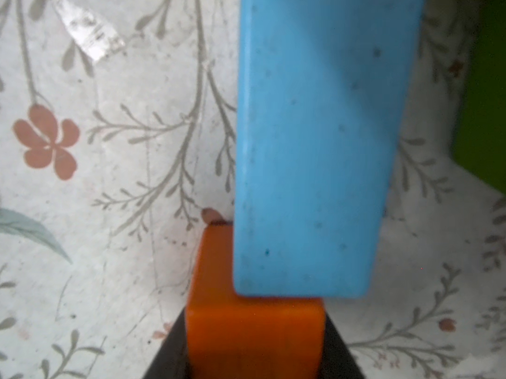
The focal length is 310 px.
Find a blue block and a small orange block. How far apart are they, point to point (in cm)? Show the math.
Blue block: at (333, 162), depth ≈ 5.5 cm
Small orange block: at (253, 339), depth ≈ 6.7 cm
Offset in the image plane ≈ 3.9 cm
Depth offset = 6.7 - 5.5 = 1.2 cm
Straight-line distance = √(offset in the image plane² + depth offset²) = √(3.9² + 1.2²) = 4.1 cm
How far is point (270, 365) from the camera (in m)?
0.069
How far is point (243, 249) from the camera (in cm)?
6.2
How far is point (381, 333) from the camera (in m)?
0.106
